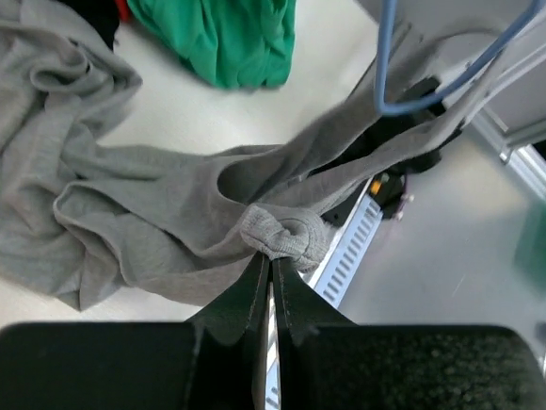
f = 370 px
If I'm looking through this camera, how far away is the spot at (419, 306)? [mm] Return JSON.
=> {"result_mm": 487}
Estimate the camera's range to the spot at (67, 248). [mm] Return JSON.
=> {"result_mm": 302}
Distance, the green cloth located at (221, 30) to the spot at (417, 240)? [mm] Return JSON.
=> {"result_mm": 369}
